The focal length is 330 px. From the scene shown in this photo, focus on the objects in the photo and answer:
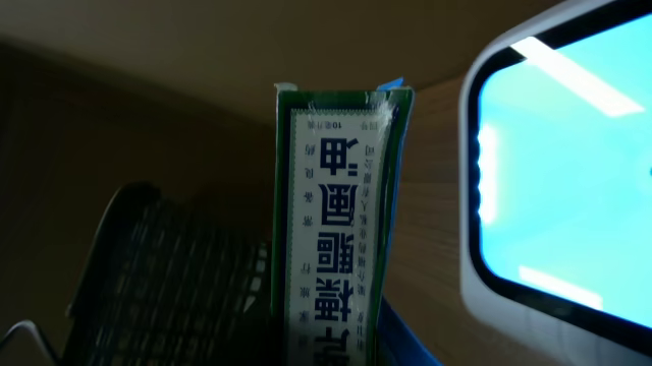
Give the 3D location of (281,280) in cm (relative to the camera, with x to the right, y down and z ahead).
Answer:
(-1.0, 2.3, 7.7)

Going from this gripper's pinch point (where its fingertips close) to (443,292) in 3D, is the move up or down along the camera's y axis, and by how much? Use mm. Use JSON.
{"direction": "down", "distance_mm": 41}

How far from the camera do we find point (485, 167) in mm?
122

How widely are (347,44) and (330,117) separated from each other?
0.26 m

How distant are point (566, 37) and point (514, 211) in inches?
2.20

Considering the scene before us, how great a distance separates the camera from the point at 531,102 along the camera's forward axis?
0.11m

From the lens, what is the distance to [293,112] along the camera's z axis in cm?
7.6

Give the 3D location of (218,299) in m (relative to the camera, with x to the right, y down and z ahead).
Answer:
(-0.151, 0.170, 0.475)

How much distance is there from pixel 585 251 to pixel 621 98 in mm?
42

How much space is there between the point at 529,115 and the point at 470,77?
32 millimetres

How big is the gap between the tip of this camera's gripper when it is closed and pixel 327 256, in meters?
0.03

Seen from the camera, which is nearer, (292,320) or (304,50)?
(292,320)

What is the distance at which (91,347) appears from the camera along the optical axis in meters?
0.41

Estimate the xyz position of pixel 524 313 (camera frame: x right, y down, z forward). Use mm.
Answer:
(67, 44, 110)

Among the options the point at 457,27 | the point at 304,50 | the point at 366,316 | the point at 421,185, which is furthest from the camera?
the point at 304,50

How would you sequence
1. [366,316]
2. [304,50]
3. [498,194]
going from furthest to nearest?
[304,50] > [498,194] > [366,316]

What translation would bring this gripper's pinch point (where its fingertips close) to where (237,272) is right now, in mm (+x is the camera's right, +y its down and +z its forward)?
(-127, 101, 398)

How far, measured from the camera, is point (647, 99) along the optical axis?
7.7cm

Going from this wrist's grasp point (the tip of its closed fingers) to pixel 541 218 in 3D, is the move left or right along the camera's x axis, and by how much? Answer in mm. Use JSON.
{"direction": "right", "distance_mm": 69}

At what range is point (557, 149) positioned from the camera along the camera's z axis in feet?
0.32

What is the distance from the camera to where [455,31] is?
0.841 feet

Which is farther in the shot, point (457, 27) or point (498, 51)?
point (457, 27)

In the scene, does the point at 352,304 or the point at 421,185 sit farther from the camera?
the point at 421,185

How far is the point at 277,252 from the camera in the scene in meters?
0.08

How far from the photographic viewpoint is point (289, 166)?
3.01 inches

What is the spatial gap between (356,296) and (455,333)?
16.7cm
